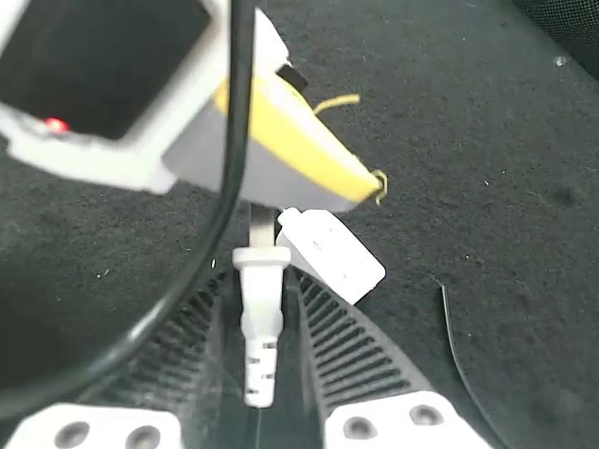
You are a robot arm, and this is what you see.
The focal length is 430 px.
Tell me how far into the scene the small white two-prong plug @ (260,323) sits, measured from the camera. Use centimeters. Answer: About 12.0 cm.
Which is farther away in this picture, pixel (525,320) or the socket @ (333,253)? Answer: Pixel (525,320) is the more distant one.
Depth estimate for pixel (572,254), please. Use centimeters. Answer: It's roughly 26.5 cm from the lens.
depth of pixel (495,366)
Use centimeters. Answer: Approximately 21.4 cm.
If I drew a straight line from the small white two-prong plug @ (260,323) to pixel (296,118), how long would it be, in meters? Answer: Somewhere around 0.057 m.
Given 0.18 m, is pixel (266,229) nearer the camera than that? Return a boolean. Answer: true
